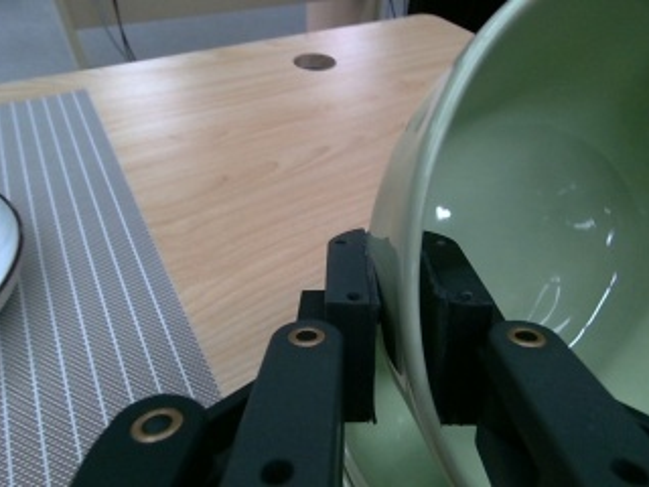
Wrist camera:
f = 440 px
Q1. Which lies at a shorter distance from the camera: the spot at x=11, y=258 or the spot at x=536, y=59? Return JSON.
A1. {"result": "spot at x=536, y=59"}

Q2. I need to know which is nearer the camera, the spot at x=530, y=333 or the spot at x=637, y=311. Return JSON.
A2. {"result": "spot at x=530, y=333"}

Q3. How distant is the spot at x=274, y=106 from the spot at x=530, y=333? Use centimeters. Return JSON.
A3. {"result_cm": 40.3}

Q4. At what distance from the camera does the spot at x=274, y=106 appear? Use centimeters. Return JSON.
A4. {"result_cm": 43.2}

